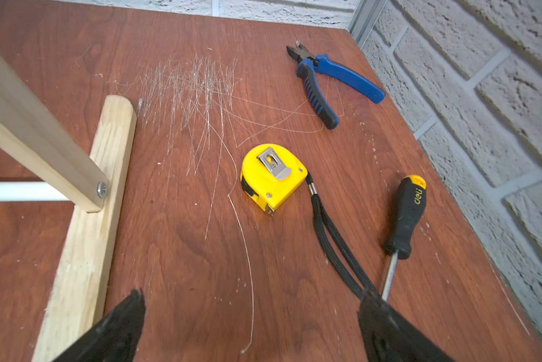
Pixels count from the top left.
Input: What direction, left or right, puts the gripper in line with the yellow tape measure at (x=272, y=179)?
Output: Right
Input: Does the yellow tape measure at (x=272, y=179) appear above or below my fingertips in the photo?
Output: Above
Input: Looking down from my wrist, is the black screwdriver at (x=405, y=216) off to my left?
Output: No
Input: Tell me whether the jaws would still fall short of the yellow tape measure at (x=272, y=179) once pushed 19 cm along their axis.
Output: No
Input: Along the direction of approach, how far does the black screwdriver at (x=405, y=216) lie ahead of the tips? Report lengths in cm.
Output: 11.3 cm
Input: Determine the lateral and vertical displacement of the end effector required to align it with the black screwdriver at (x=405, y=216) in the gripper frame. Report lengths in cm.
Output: 14.8 cm to the right, 3.5 cm down
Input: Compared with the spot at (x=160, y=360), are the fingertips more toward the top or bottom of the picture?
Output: Top
